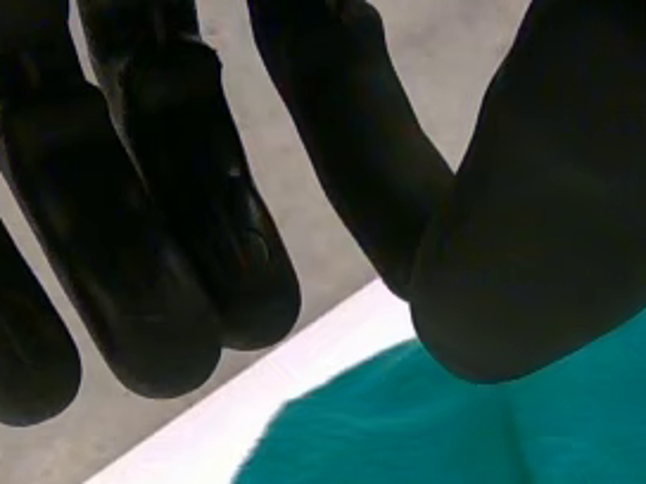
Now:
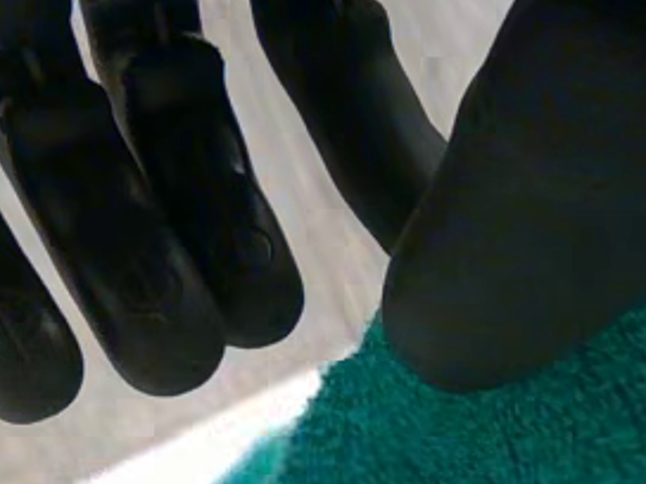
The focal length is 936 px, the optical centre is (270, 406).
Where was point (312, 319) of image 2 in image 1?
hidden
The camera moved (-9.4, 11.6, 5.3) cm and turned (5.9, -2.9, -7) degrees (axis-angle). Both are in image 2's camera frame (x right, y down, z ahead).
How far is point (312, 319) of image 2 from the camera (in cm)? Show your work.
In image 1: hidden, so can't triangulate
Depth ≈ 68.0 cm
